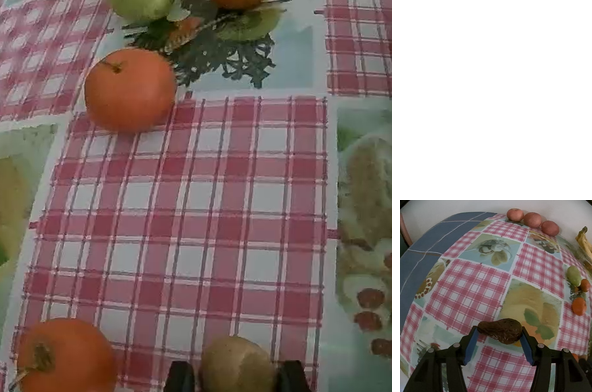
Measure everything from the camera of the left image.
how far away is the tan-brown kiwi at (235, 377) from the camera in this shot
No need to be exact. Tell me briefly. Somewhere near 108 mm.
Quick one: the orange tangerine at (66, 369) or the surface at (172, 134), which is farther out from the camera? Answer in a sentence. The surface at (172, 134), it's more distant.
How far does the camera sit from the surface at (13, 319)? No need to be exact. Answer in a sentence. I'd say 157 mm.
How far off is the orange tangerine at (66, 369) from the tan-brown kiwi at (235, 377)? No need to be exact. Tell me briefly. About 52 mm, straight-line.
Let me know the depth of the surface at (384, 290). No need to be exact. Tell me briefly. Around 123 mm.
Of the surface at (356, 235) and the surface at (224, 67), which lies nearer to the camera? Tell me briefly. Closer: the surface at (356, 235)
Which sits further from the lens, the surface at (107, 288) or the surface at (247, 66)? Answer in a sentence. It would be the surface at (247, 66).
